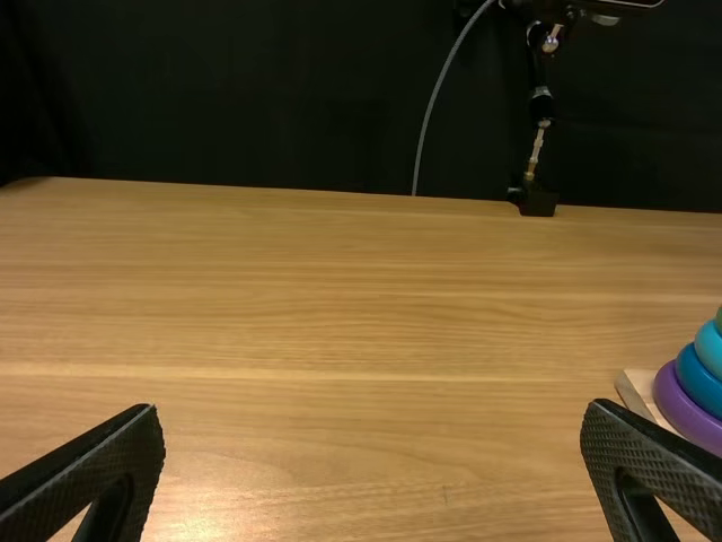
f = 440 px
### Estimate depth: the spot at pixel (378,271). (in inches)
around 17.1 in

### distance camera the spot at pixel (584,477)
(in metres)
around 0.252 m

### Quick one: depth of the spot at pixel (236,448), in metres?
around 0.251 m

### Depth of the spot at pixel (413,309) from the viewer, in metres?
around 0.383 m

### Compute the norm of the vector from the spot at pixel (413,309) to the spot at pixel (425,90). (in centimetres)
around 40.9 cm

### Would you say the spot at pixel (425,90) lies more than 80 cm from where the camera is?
no

